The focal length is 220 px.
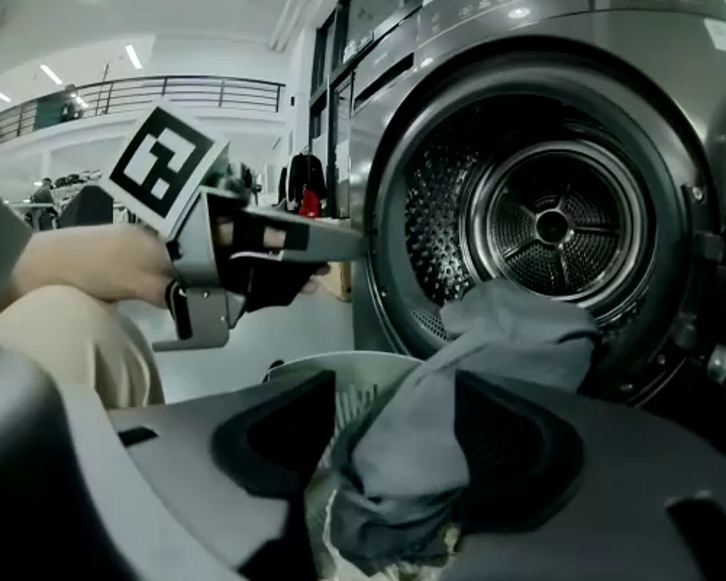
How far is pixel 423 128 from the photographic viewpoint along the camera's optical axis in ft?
0.824

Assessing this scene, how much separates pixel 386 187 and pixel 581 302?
0.601 meters

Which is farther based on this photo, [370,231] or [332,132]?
[332,132]

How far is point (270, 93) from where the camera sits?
364.4cm

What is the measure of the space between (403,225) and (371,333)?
236mm

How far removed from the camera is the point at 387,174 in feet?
1.098

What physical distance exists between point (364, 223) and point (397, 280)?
0.410ft

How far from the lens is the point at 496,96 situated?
0.160m

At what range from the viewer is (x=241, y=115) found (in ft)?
11.499

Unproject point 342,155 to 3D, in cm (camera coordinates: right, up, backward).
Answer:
(-31.9, 184.8, -269.0)

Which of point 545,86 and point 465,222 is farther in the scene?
point 465,222

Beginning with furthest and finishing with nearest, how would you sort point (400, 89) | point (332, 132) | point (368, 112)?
point (332, 132)
point (368, 112)
point (400, 89)

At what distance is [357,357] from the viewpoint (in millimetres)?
348

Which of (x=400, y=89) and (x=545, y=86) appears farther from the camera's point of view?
(x=400, y=89)

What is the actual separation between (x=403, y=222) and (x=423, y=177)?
0.721 feet

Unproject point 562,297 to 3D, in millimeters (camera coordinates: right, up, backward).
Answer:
(569, -37, -481)

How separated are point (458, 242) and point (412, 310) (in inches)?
16.84

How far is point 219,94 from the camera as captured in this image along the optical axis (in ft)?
10.416

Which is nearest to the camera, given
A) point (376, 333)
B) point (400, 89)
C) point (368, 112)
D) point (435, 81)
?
point (435, 81)

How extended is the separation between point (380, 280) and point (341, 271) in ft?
3.249

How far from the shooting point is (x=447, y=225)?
641 mm

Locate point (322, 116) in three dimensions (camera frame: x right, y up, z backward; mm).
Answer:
(-801, 3029, -3160)

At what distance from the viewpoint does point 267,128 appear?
388.7 centimetres
